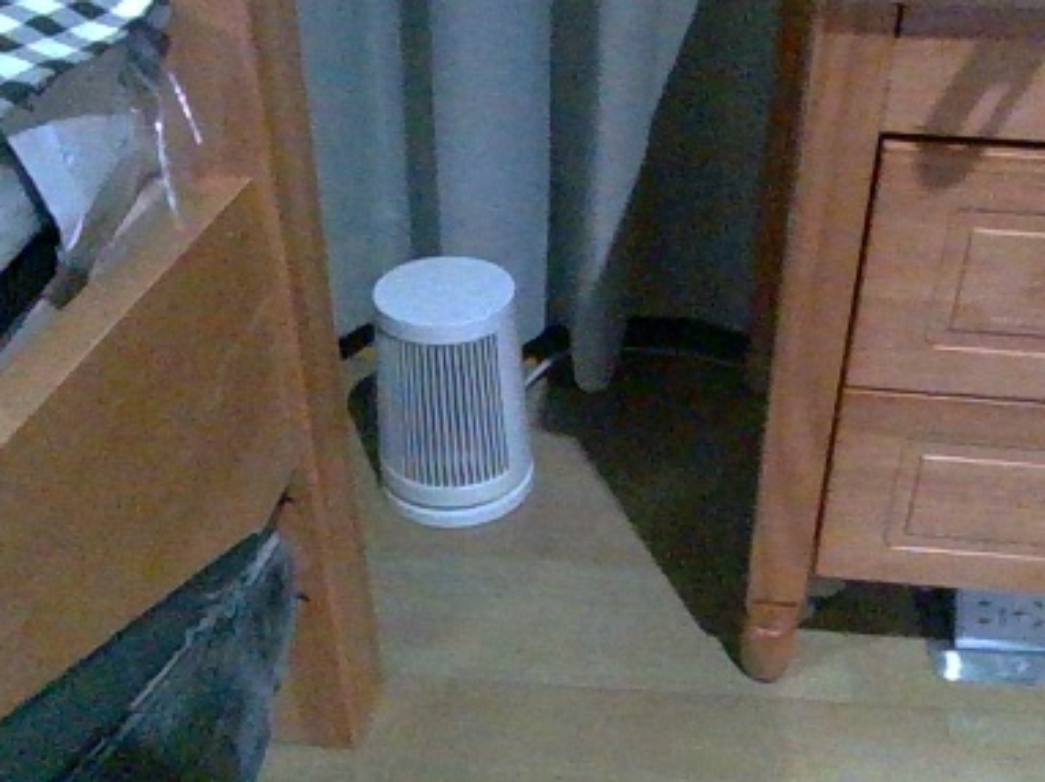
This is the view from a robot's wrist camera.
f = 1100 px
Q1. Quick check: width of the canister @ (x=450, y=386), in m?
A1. It's about 0.115 meters across.

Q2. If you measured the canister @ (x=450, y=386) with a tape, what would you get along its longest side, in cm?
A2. It's 22.1 centimeters long.

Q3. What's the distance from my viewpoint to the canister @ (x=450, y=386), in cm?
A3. Somewhere near 84.3 centimeters.

